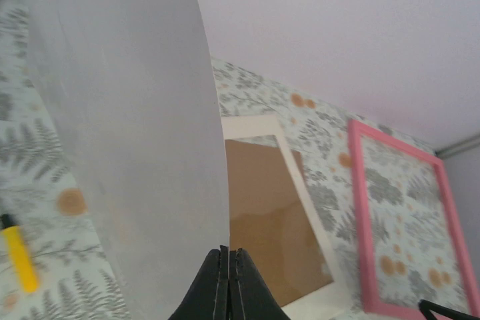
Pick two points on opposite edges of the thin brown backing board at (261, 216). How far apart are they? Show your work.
True size ≈ 30.1 cm
Endpoints: (231, 140), (295, 299)
Size in pixels = √((295 − 231)² + (299 − 140)²) = 171 px
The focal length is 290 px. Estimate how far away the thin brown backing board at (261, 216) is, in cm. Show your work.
Depth = focal length × true size / size in pixels = 290 × 30.1 / 171 = 51.0 cm
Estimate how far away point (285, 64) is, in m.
0.641
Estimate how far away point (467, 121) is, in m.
0.760
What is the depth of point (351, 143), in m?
0.704
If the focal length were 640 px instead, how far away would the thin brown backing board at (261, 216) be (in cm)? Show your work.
Depth = focal length × true size / size in pixels = 640 × 30.1 / 171 = 112.7 cm
